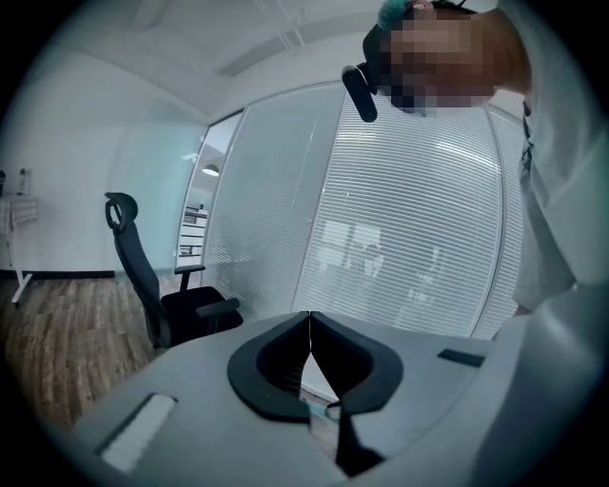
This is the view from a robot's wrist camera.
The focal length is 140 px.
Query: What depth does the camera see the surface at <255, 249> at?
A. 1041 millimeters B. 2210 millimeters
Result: A
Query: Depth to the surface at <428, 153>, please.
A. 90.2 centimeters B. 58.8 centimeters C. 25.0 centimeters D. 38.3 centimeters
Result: B
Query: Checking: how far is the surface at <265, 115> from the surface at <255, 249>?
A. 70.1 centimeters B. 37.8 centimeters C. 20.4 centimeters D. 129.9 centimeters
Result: D
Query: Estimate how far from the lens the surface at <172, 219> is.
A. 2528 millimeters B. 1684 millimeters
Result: B
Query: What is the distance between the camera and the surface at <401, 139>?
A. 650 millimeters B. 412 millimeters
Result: A
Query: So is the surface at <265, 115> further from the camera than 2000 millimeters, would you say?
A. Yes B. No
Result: B
